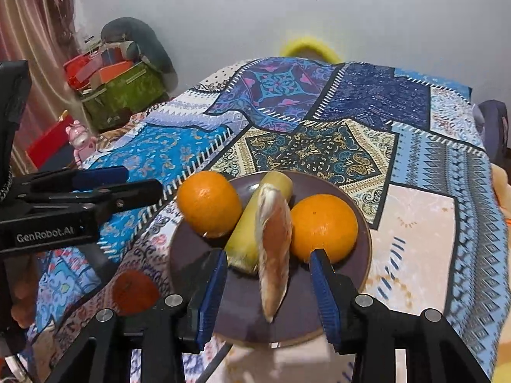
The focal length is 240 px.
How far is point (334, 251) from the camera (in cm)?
18.0
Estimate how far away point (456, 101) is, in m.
0.321
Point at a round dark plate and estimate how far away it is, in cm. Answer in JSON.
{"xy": [240, 322], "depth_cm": 17.5}
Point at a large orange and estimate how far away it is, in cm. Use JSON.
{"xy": [208, 201], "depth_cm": 20.4}
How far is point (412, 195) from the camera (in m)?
0.247
